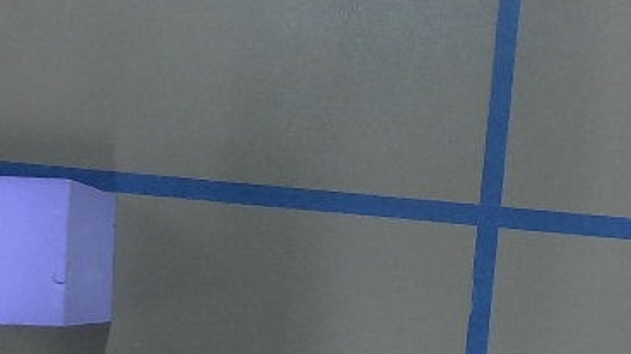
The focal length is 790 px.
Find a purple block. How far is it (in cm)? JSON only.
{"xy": [16, 248], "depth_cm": 32.1}
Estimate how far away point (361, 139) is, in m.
0.379
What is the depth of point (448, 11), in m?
0.381
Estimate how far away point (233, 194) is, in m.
0.380
